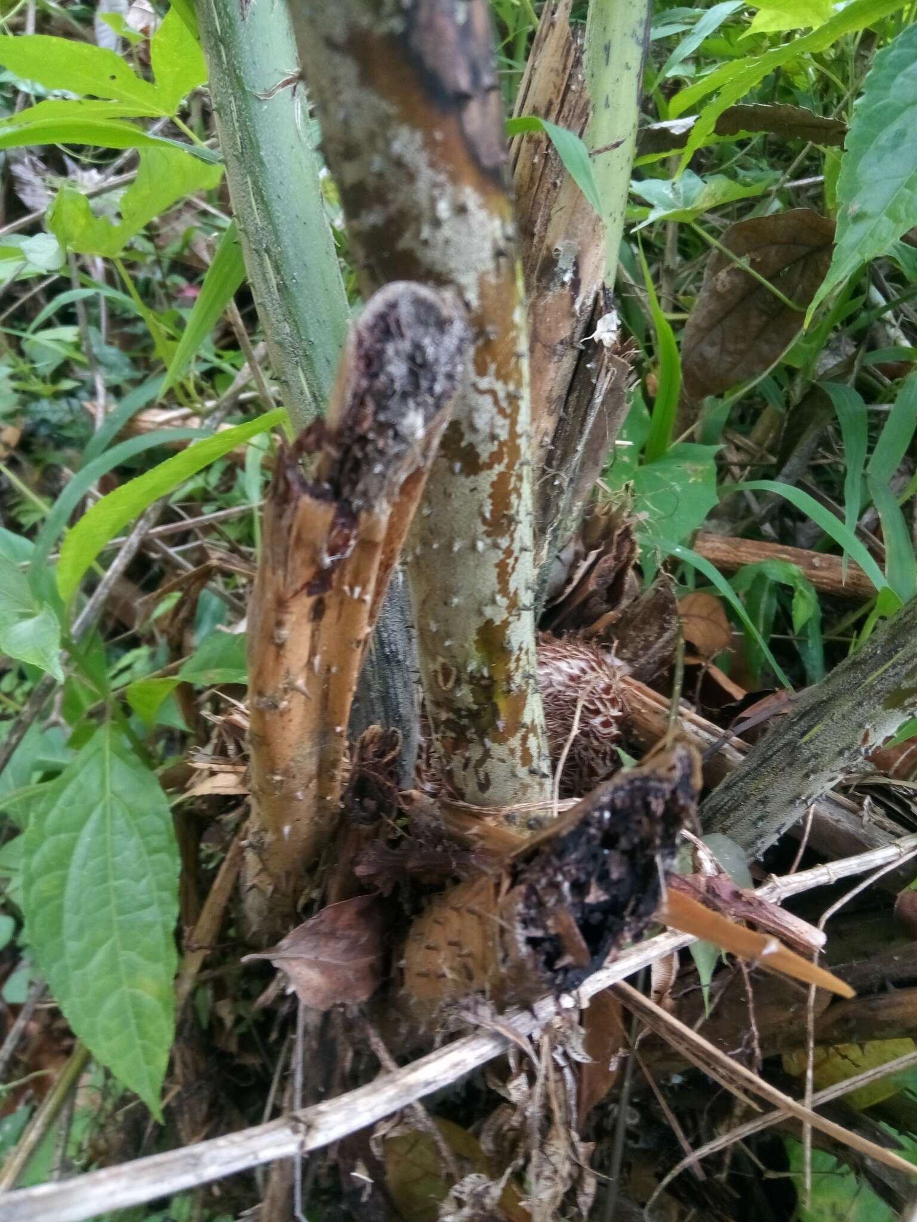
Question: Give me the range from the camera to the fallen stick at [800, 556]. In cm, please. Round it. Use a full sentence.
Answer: From the viewpoint of this photo, the fallen stick at [800, 556] is 54 cm away.

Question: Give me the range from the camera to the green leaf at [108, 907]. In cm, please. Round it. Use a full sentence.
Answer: From the viewpoint of this photo, the green leaf at [108, 907] is 38 cm away.

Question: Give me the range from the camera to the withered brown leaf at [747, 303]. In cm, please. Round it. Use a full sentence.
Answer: From the viewpoint of this photo, the withered brown leaf at [747, 303] is 56 cm away.

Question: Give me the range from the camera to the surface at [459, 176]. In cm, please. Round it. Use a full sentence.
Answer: From the viewpoint of this photo, the surface at [459, 176] is 23 cm away.

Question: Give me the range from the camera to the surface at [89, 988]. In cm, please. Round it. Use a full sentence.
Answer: From the viewpoint of this photo, the surface at [89, 988] is 37 cm away.

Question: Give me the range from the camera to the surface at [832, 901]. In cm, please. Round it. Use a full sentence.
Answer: From the viewpoint of this photo, the surface at [832, 901] is 44 cm away.

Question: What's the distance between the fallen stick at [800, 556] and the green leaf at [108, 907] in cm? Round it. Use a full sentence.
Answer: The fallen stick at [800, 556] and the green leaf at [108, 907] are 40 cm apart.

